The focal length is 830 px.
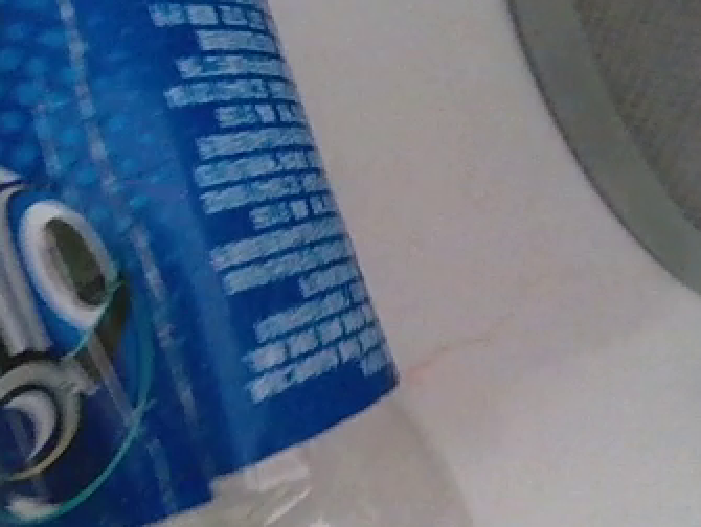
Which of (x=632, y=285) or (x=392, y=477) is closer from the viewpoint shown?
(x=392, y=477)

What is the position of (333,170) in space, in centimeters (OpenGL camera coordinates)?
(-0.3, 1.8, -16.6)

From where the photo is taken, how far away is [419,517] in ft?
0.530

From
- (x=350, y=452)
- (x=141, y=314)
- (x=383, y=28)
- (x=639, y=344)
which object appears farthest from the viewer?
(x=639, y=344)

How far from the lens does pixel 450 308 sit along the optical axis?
0.174 meters

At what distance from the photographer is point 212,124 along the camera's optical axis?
0.089 m

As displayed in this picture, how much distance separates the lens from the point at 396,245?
17.0 centimetres

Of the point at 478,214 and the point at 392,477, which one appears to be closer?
the point at 392,477

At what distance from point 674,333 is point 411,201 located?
83mm

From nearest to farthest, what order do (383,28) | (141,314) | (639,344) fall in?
(141,314) < (383,28) < (639,344)

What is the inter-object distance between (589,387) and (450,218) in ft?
0.173

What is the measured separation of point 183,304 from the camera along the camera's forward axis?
3.29 inches

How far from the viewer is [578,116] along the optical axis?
0.198 m

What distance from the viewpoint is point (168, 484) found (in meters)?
0.082

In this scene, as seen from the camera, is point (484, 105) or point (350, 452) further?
point (484, 105)

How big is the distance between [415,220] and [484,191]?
0.020m

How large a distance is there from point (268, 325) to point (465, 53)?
0.389 feet

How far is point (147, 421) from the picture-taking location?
0.082 m

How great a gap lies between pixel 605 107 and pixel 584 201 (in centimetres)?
2.3

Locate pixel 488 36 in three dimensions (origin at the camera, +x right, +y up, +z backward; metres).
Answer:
(0.031, 0.051, -0.192)

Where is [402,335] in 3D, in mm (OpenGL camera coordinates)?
(11, -15, -167)

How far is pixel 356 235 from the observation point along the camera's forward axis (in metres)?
0.166

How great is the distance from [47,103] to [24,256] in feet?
0.050
